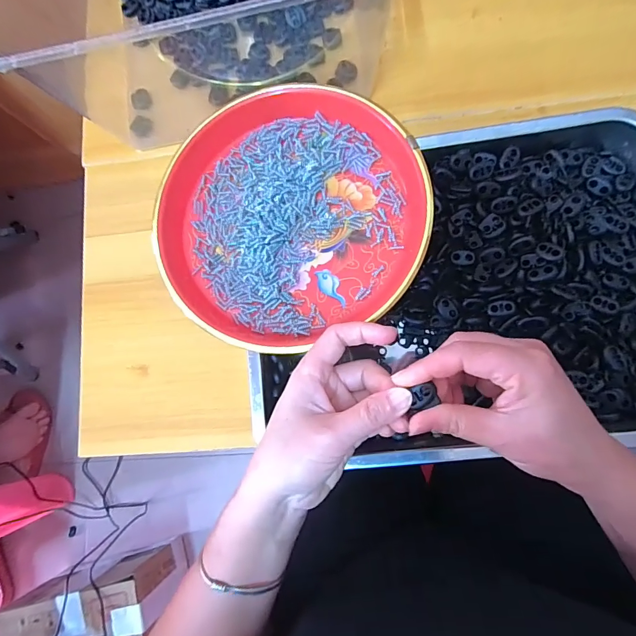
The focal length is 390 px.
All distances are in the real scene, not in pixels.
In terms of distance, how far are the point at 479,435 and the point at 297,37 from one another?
1.439ft

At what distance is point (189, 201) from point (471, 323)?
10.70 inches

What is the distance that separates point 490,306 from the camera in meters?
0.322

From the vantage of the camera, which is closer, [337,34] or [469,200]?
[469,200]

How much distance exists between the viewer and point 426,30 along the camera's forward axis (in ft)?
1.365

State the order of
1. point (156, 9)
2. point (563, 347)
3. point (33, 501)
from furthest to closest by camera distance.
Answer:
1. point (33, 501)
2. point (156, 9)
3. point (563, 347)

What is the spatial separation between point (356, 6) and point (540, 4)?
0.190 metres

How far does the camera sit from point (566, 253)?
312mm

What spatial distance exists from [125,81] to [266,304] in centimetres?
33.9

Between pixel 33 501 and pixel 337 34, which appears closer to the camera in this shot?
pixel 337 34

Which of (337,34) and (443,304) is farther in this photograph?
(337,34)

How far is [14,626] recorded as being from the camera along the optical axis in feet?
2.322

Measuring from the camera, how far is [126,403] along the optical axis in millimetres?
373

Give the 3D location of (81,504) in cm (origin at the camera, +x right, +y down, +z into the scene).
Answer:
(-52.9, 41.6, 87.4)

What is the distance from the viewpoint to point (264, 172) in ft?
1.136

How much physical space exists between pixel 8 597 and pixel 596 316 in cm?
127.8

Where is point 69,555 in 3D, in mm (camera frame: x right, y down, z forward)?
(-561, 537, 883)

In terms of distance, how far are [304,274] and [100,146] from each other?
0.936ft

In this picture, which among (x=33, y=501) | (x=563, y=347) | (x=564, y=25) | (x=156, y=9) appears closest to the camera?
(x=563, y=347)

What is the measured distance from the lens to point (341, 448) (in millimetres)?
231

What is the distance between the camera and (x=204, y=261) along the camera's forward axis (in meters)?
0.344

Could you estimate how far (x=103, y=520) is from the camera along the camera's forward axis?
869 millimetres

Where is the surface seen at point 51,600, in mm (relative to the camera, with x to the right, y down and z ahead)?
(-493, 523, 723)
